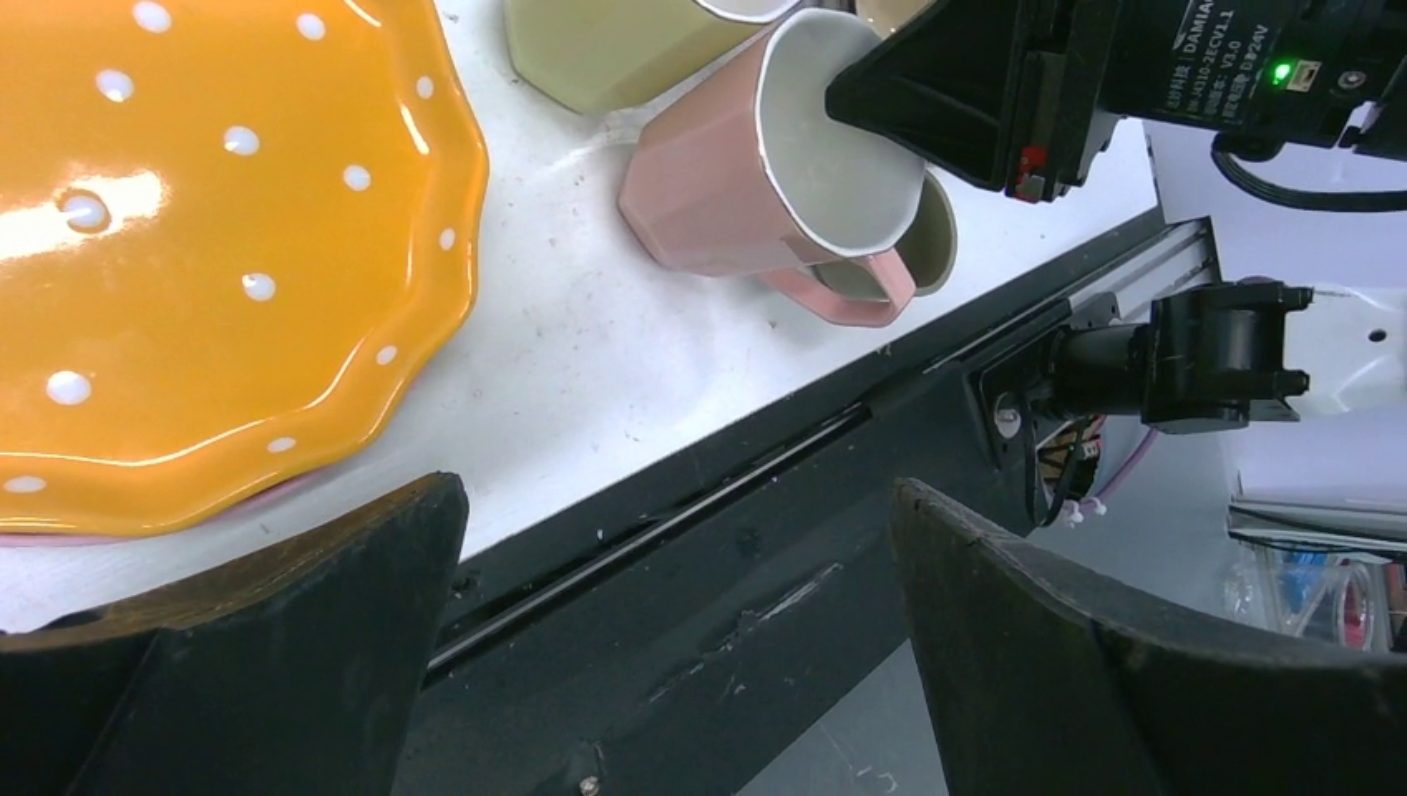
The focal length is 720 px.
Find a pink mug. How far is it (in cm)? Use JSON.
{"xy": [769, 191], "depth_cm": 23.3}
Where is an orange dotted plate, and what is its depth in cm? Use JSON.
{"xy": [246, 161], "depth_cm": 19.9}
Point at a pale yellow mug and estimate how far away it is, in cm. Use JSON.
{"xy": [603, 53], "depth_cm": 25.0}
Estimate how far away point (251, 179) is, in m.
0.200
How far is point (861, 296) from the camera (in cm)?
29.9
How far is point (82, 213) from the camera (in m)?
0.178
